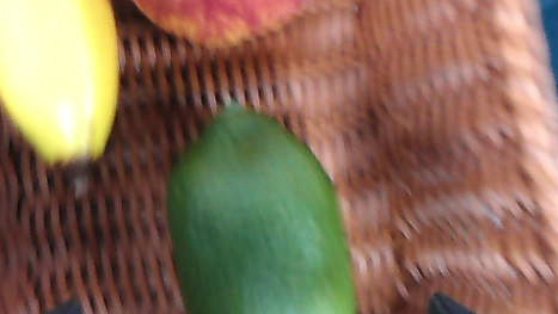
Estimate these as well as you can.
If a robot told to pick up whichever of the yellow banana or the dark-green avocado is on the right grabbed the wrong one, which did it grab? the yellow banana
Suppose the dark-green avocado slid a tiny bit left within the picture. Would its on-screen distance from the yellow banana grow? no
